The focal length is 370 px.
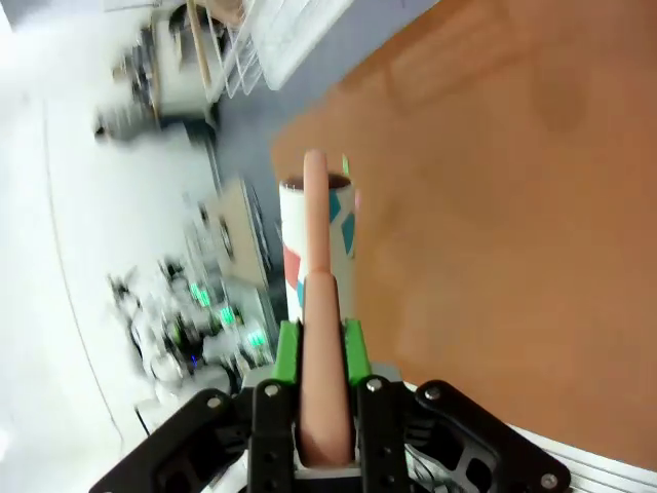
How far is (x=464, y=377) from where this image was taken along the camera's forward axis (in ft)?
1.707

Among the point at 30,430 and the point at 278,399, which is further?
the point at 30,430

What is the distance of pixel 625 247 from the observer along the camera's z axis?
0.274 metres

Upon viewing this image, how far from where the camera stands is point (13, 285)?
13.238 feet

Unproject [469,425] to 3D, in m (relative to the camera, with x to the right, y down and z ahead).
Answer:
(0.038, 0.047, 0.089)

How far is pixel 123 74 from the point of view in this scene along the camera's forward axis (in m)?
4.427

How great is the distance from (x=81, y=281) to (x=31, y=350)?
140.5 centimetres

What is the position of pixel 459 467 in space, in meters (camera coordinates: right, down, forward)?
(0.038, 0.062, 0.091)

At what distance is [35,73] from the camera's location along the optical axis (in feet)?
12.117

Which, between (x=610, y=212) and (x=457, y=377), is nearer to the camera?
(x=610, y=212)

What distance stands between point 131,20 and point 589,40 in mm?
5719

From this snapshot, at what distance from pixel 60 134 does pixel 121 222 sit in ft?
5.655

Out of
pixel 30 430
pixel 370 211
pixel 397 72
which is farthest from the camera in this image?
pixel 30 430

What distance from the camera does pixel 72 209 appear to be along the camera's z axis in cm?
446.3

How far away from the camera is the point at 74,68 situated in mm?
4008

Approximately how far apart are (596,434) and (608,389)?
6.9 centimetres

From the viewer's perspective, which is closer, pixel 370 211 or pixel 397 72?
pixel 397 72

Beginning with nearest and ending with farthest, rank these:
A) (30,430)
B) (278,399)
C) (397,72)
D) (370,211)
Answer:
(278,399), (397,72), (370,211), (30,430)

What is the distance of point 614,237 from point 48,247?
233.22 inches

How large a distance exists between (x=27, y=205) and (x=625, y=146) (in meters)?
6.105

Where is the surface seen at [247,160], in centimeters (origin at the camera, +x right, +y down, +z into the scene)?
(-100.0, -114.3, 441.1)

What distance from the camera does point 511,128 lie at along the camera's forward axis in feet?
1.186

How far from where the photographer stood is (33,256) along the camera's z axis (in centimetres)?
420.0
